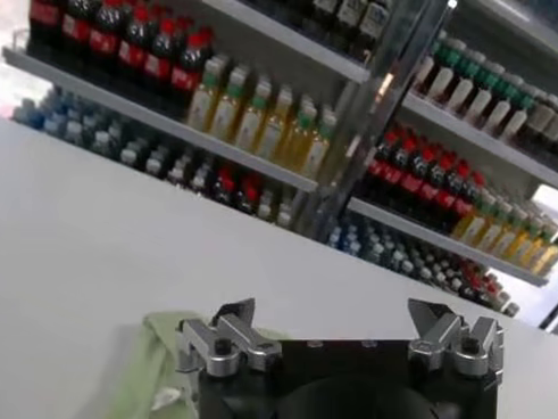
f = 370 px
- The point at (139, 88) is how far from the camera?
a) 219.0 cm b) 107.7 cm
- b) 107.7 cm
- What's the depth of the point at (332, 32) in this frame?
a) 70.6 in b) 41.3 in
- b) 41.3 in
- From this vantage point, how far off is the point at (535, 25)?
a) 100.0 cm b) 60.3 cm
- a) 100.0 cm
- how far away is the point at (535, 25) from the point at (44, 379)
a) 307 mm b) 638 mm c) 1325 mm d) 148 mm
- c) 1325 mm
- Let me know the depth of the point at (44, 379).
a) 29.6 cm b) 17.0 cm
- a) 29.6 cm
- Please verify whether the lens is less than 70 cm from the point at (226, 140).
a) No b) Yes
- a) No
